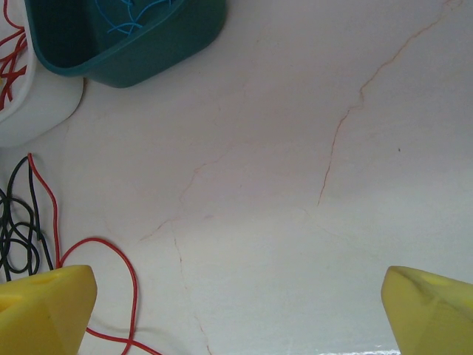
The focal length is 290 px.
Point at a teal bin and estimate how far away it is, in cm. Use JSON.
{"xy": [89, 38], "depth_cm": 28.9}
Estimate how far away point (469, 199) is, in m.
0.18
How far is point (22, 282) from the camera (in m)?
0.08
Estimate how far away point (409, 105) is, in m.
0.19
